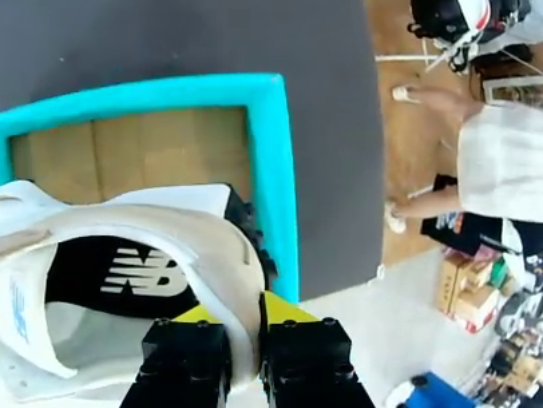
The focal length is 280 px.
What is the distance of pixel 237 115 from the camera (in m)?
0.367

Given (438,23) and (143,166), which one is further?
(438,23)

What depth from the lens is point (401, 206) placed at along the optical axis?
4.192 feet

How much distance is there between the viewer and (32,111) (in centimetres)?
18.2

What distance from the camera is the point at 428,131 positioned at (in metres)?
1.426

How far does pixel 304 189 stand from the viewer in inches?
16.82

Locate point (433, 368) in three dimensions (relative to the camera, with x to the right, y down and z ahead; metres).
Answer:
(1.659, 1.667, 2.147)

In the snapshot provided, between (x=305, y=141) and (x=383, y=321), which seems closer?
(x=305, y=141)

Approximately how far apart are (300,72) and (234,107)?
115 mm

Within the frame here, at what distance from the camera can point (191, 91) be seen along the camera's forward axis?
24.6cm

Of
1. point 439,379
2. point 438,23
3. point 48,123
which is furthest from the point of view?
point 439,379

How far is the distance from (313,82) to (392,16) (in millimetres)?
1306

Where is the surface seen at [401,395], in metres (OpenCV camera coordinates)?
(1.243, 1.784, 1.982)

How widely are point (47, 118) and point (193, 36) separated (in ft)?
0.726

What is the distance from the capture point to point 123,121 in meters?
0.321

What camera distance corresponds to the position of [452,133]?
150.1 cm

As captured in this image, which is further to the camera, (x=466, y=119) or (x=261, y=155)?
(x=466, y=119)

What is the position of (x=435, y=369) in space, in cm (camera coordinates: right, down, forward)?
(169.9, 170.7, 216.7)

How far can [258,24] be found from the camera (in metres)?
0.351

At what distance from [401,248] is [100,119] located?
63.43 inches

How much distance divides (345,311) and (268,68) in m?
1.476

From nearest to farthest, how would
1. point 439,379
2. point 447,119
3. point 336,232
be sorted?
point 336,232 → point 447,119 → point 439,379

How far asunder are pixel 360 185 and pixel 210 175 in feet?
0.807
